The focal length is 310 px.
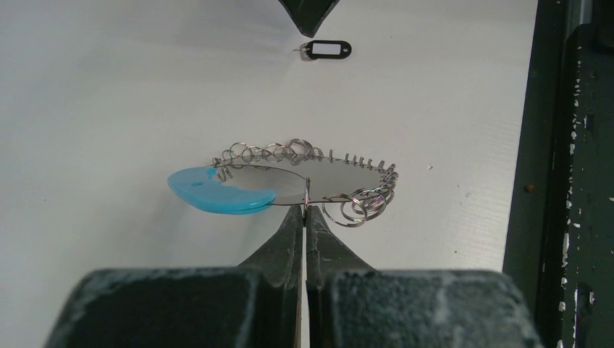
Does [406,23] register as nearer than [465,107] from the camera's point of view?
No

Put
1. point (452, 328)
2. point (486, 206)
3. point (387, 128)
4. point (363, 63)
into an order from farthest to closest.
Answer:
point (363, 63) > point (387, 128) > point (486, 206) > point (452, 328)

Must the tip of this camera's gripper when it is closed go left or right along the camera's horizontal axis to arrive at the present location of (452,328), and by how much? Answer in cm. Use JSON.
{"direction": "right", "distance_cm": 1.6}

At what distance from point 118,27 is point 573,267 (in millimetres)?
524

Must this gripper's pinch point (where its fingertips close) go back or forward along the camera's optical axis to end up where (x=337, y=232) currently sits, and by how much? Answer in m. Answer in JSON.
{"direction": "forward", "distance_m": 0.113}

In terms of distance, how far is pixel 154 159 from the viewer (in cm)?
30.6

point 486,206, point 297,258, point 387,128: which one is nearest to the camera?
point 297,258

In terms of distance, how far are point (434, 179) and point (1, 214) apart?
40.8 centimetres

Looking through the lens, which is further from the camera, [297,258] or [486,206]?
[486,206]

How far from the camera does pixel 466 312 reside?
1.21 inches

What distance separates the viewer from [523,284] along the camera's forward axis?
0.797 feet

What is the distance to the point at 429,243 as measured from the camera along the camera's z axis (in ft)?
0.829

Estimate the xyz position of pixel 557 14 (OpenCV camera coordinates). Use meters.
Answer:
(0.269, -0.176, 0.336)

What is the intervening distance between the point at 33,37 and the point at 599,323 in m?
0.636

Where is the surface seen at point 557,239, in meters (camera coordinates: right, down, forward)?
(0.198, 0.050, 0.247)

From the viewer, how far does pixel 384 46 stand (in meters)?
0.331

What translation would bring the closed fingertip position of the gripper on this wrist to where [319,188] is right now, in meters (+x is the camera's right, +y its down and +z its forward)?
(0.011, -0.007, 0.116)

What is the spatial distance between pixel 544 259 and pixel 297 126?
237 millimetres

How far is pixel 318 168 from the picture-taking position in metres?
0.280

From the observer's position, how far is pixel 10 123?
33.8 cm

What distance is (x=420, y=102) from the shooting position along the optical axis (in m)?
0.302

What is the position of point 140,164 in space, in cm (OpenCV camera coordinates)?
(-16.7, -1.2, 30.6)

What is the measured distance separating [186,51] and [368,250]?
11.61 inches

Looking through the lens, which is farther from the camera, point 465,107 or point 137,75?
point 137,75

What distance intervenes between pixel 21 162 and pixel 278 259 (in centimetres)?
37.5

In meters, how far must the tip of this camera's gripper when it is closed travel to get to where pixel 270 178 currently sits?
0.127

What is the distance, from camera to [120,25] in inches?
14.99
